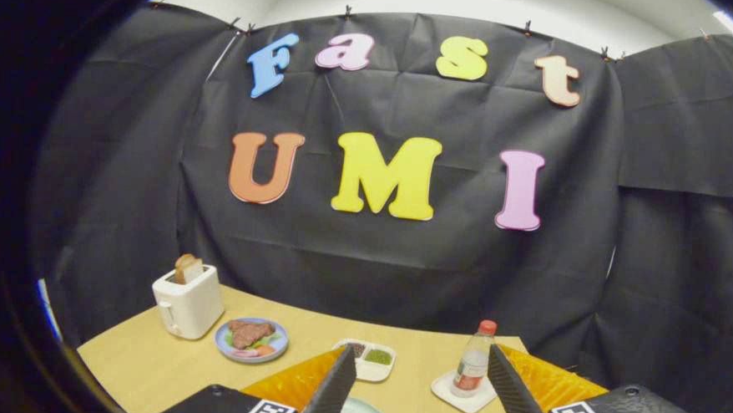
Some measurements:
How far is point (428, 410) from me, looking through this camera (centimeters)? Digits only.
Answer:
36.2
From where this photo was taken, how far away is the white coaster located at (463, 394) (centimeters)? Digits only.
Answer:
38.3
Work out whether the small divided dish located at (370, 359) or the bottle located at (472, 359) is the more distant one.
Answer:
small divided dish
